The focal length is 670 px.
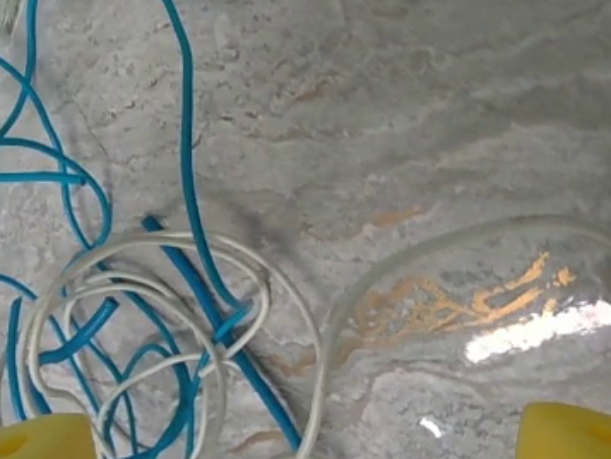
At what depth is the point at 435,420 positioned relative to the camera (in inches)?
5.44

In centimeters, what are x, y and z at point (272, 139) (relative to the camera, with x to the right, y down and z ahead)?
(-0.7, -1.8, 13.4)

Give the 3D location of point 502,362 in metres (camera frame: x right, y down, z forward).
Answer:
(0.036, 0.024, 0.123)

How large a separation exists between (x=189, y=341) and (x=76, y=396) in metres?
0.073

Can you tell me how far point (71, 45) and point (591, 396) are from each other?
5.36 inches

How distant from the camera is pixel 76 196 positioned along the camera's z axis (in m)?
0.183

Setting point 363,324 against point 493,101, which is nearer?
point 493,101

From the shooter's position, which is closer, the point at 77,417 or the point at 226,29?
the point at 77,417

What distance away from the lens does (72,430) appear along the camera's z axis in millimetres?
88

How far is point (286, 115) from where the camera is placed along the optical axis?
0.130 m

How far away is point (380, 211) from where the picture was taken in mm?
126

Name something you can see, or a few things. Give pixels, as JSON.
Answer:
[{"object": "blue cable", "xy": [187, 180]}, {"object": "pale cream cable", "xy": [320, 358]}]

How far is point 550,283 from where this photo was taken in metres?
0.112

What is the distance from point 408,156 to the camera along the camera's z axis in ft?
0.387

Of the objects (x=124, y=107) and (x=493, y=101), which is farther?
(x=124, y=107)

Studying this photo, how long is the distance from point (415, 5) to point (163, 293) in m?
0.103

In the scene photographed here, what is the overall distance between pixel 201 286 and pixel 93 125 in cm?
4.9

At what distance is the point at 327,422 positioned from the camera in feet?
0.519
